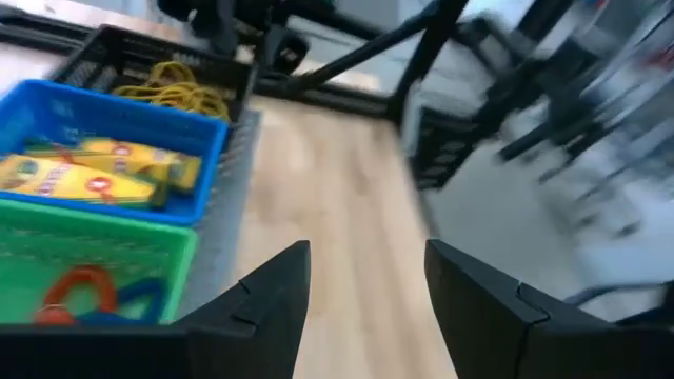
**For a person standing where the camera is and facing the same way, which hand, left or right, is farther from the blue bin near (59, 112)?
A) left
B) right**
B

**Which way, left or right, should you tell someone standing in front of the camera and facing it to turn so the green bin near (55, 238) is straight ahead?
A) left
B) right**
B

**Which way should the camera pan to push the green bin near (55, 238) out of the frame as quickly as possible: left or right?
A) right
B) left**
A

**If the blue bin near (59, 112) must leave the photo by the nearest side, which way does it travel, right or left?
A) left
B) right**
A

